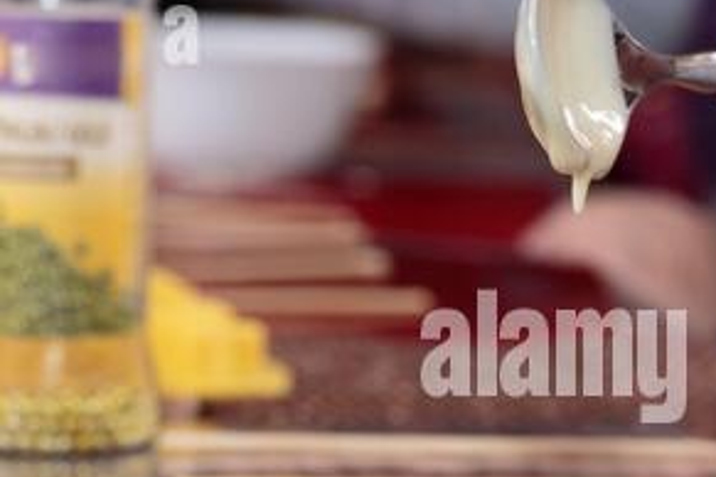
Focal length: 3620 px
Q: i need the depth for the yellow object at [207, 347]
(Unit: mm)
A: About 1354mm
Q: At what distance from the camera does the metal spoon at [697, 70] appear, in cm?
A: About 97.6cm
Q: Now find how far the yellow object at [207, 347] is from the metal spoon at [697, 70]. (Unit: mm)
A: About 420mm
